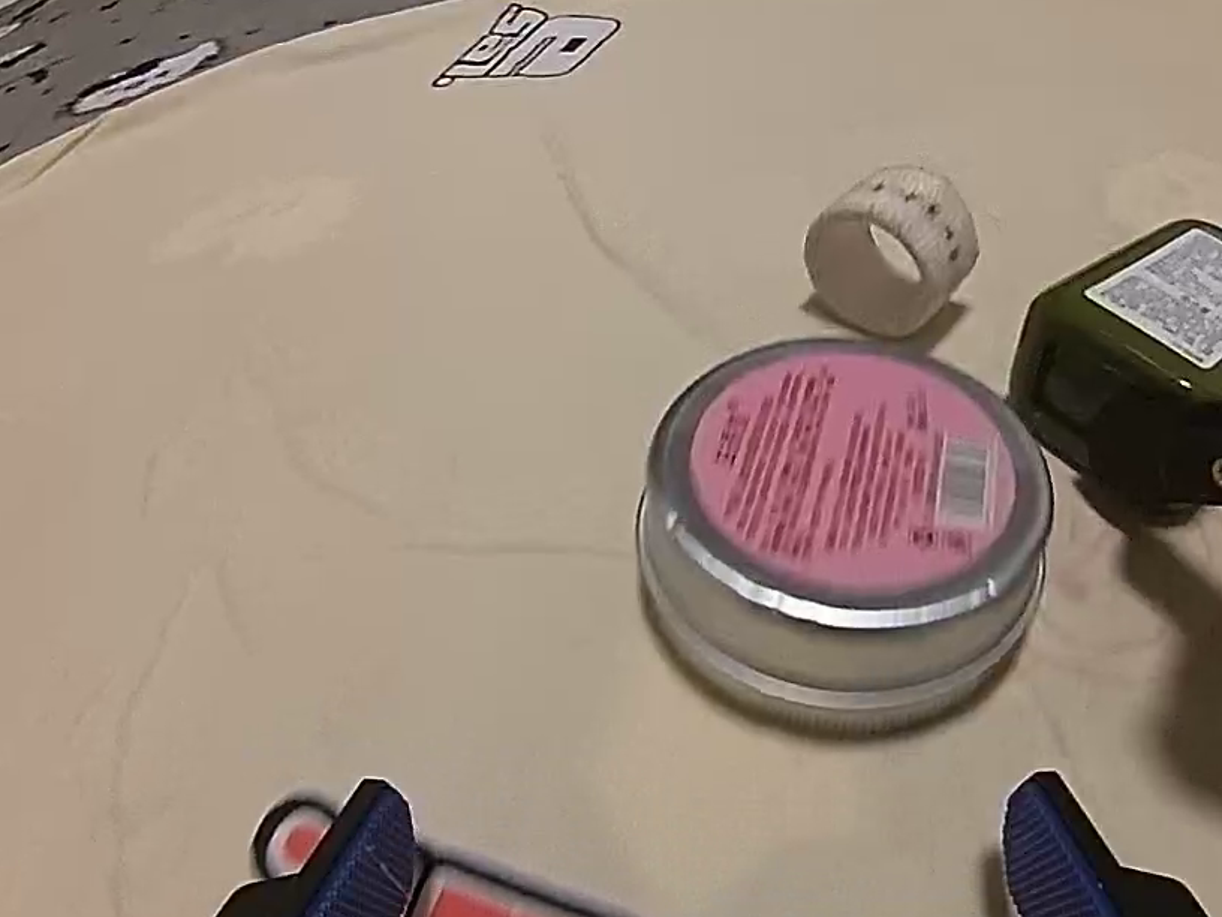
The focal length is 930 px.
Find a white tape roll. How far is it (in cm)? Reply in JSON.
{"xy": [894, 241], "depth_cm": 19.1}
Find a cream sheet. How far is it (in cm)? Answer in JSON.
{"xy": [116, 421], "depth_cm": 20.2}
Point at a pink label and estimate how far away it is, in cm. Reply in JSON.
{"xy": [845, 526], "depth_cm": 13.6}
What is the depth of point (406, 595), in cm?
16.3
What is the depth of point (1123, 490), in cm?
16.6
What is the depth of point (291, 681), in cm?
15.1
